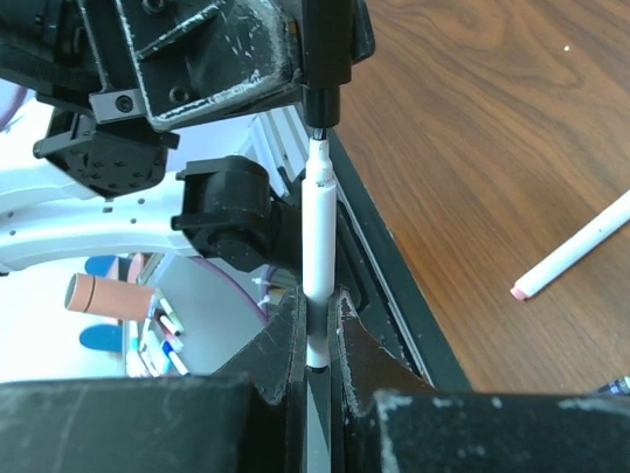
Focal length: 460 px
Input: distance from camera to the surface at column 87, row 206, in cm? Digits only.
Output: 38.9
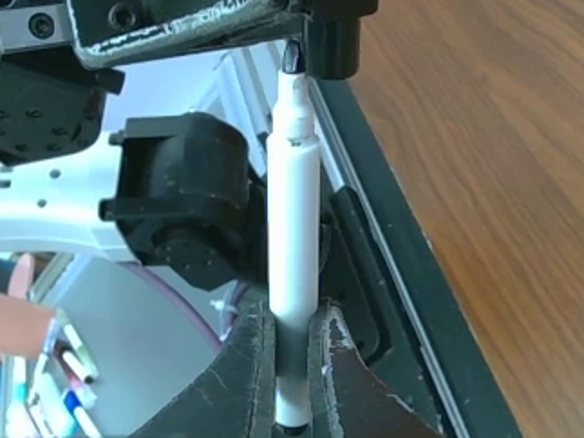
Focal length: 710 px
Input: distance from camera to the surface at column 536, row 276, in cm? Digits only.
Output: 35.4
